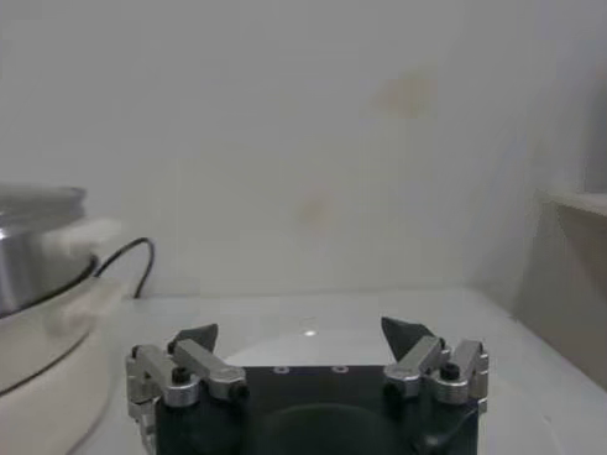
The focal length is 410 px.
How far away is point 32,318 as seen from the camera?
299mm

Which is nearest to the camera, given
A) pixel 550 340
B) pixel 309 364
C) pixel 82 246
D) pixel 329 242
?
pixel 82 246

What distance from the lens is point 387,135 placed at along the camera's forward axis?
0.675 metres

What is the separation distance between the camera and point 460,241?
72.5cm

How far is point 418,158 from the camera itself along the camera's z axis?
688 millimetres

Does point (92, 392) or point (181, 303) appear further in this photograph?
point (181, 303)

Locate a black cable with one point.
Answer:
(119, 252)

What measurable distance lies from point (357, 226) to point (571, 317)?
1.459 feet

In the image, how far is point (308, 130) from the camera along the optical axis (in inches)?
26.09

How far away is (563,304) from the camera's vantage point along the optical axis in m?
0.767

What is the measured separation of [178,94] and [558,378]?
633 mm

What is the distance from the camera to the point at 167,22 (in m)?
0.610

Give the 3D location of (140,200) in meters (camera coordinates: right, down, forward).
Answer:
(-0.273, -0.044, 0.666)

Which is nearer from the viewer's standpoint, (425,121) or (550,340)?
(425,121)

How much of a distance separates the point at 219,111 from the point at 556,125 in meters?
0.557

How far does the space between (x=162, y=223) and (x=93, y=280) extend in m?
0.312

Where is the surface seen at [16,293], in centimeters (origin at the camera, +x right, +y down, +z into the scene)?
(-21.4, 4.9, 28.9)

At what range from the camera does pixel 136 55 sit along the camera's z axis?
61.6cm
